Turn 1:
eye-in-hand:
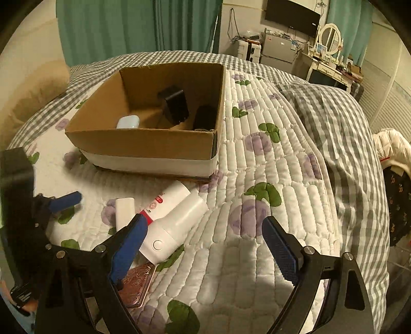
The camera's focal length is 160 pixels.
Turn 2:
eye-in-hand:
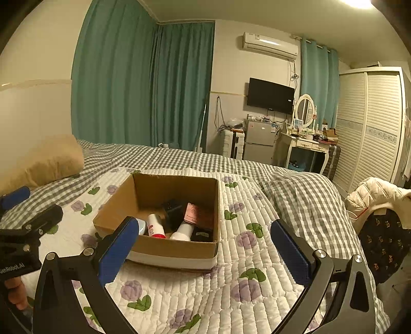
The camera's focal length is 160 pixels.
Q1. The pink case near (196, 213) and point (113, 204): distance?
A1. Around 7.4 inches

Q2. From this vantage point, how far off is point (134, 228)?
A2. Around 3.8 inches

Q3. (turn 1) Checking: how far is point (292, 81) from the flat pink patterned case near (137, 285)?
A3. Around 26.4 inches

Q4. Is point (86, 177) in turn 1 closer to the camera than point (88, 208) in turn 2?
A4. Yes

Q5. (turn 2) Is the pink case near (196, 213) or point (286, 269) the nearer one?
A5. Point (286, 269)

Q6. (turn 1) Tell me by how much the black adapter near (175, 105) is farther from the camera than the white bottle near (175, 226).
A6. Around 3.6 inches

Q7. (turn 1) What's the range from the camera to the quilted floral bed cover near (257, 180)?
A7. Around 7.1 inches

